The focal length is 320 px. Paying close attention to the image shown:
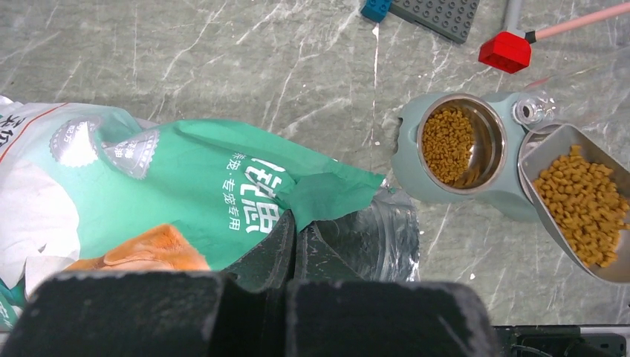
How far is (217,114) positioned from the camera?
0.408m

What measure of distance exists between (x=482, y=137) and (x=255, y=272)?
457 millimetres

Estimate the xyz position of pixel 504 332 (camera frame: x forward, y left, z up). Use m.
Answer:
(0.481, -0.289, -0.230)

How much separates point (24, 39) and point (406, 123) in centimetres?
47.0

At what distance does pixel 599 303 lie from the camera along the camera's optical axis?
0.521m

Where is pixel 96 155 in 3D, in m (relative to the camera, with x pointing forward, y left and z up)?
(0.244, 0.167, 0.020)

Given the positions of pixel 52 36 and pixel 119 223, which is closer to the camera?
pixel 119 223

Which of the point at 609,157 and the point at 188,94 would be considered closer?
the point at 609,157

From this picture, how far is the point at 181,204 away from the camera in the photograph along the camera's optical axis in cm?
21.5

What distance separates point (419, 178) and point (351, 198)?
0.296 m

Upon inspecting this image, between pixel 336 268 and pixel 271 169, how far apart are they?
11.1cm

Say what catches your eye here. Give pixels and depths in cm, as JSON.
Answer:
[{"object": "shiny metal scoop", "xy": [541, 147], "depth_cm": 26.6}, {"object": "teal-and-white pouch", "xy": [186, 190], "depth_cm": 21.2}]

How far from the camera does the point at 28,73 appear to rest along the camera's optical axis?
36.6 centimetres

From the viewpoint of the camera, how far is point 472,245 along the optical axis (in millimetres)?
477

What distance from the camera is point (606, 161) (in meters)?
0.271

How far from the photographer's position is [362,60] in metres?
0.452

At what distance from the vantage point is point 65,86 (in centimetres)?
37.3

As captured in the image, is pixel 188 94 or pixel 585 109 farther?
pixel 585 109
